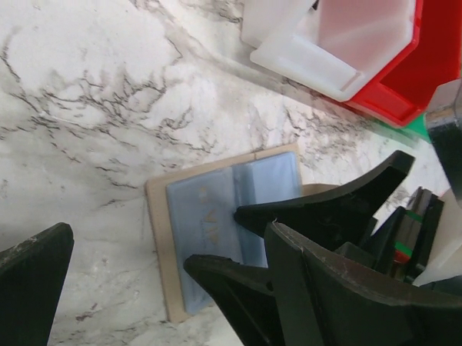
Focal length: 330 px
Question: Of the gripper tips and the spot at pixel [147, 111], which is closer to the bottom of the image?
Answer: The gripper tips.

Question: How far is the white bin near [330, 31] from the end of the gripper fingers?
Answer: 10.5 inches.

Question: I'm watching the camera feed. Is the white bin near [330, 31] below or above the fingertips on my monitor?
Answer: Above.

